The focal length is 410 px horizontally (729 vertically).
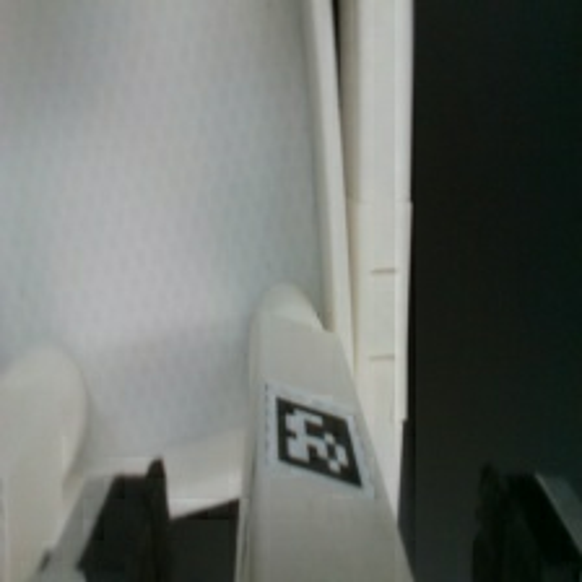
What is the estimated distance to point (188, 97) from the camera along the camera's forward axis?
0.550 ft

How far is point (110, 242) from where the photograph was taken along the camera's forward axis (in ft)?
0.557

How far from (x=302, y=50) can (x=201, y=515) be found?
127 millimetres

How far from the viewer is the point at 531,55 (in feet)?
0.621

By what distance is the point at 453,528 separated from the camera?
214 millimetres

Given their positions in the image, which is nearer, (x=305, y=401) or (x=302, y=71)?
(x=305, y=401)

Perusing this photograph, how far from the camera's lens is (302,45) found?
6.76 inches

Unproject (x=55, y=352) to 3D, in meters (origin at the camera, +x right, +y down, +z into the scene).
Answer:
(-0.099, 0.015, 0.170)

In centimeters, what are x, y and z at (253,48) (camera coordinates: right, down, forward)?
(-1.7, -5.5, 16.9)

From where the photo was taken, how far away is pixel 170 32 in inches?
6.45

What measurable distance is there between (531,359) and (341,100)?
0.129 m

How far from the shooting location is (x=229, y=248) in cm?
17.7

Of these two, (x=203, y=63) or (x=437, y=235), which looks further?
(x=437, y=235)

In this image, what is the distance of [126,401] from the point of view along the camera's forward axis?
0.586 feet

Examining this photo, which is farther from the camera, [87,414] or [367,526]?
[87,414]

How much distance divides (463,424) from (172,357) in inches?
5.62

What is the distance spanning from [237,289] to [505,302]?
130 mm

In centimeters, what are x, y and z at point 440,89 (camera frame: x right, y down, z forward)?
(6.5, -5.0, 18.5)

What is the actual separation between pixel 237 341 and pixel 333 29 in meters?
0.084

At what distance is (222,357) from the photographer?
0.183m

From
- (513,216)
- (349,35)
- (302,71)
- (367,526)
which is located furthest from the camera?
(513,216)

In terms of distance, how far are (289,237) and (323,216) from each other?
19 millimetres

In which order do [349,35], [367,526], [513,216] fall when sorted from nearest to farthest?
[367,526], [349,35], [513,216]
